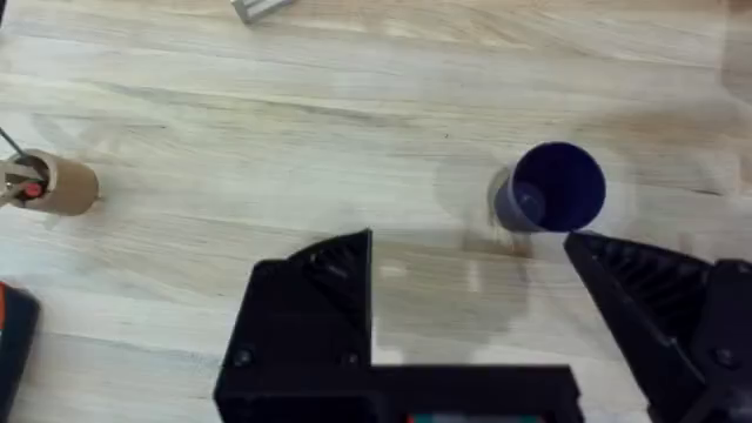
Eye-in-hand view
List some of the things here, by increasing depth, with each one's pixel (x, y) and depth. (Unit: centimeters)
dark blue plastic cup: [557, 187]; 41.3 cm
brown cylindrical holder: [72, 188]; 43.0 cm

